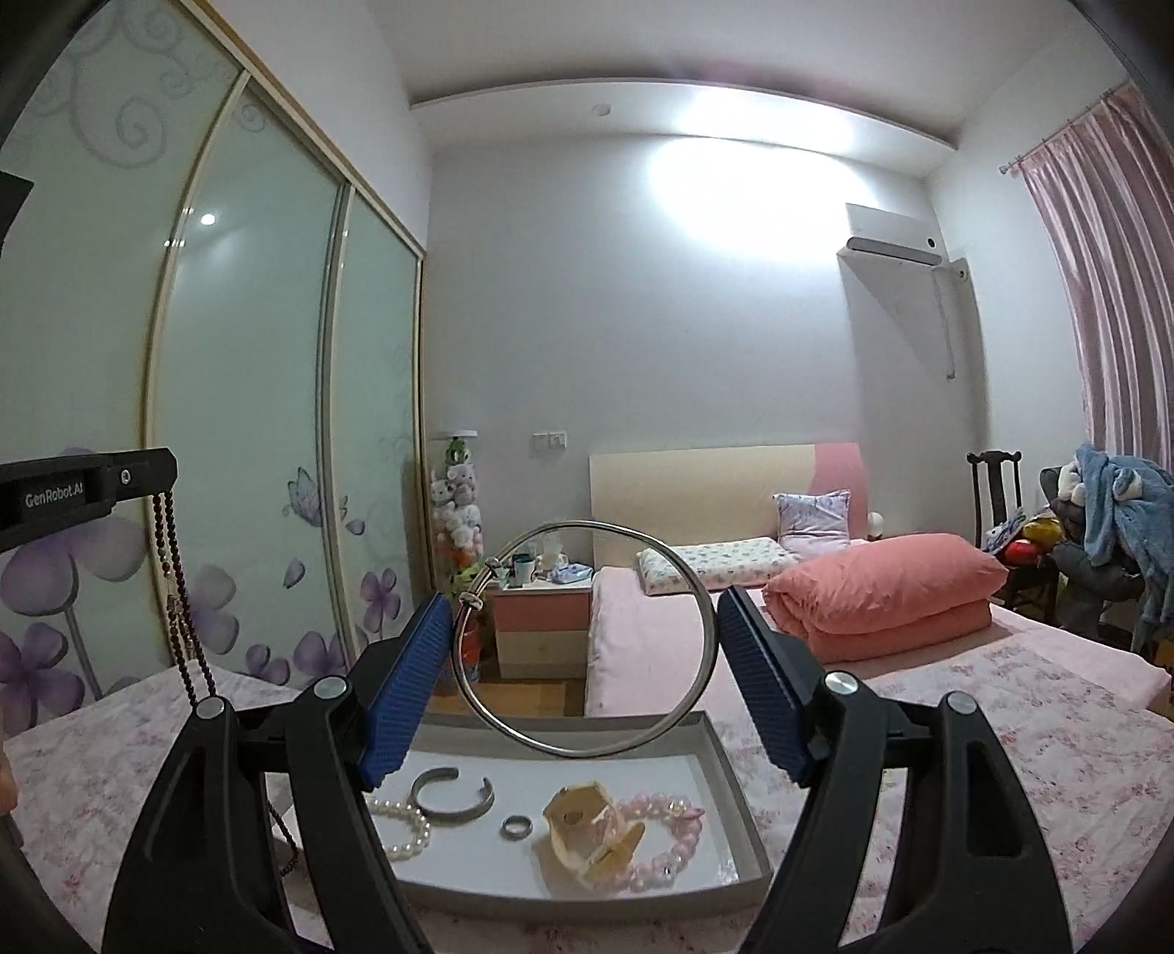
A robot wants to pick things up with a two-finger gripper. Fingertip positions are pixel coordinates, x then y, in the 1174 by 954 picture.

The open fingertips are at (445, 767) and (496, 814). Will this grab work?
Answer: Yes

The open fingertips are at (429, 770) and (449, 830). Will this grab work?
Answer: Yes

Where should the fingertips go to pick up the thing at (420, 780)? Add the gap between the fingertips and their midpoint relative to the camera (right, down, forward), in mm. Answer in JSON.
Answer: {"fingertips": [[407, 780], [472, 829]], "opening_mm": 85, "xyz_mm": [-115, 251, 268]}

